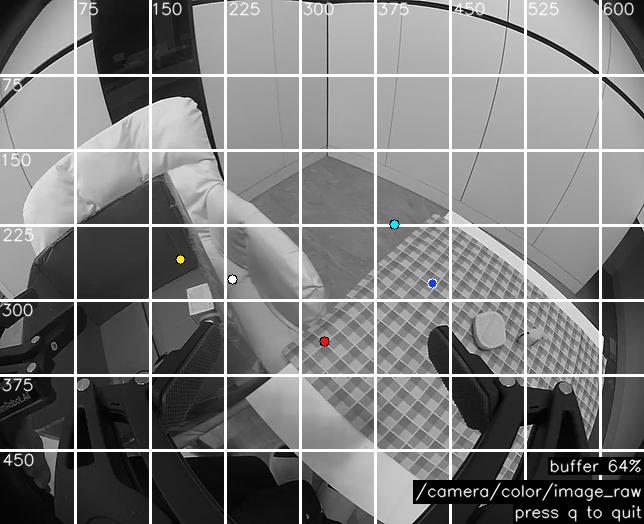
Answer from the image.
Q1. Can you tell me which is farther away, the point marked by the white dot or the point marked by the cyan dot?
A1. The point marked by the cyan dot.

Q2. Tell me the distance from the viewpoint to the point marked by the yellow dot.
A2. About 410 mm.

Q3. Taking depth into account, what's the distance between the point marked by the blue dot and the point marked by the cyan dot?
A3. About 803 mm.

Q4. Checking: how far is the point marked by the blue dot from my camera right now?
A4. About 386 mm.

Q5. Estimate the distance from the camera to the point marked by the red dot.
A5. About 325 mm.

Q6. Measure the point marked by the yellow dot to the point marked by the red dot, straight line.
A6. About 301 mm.

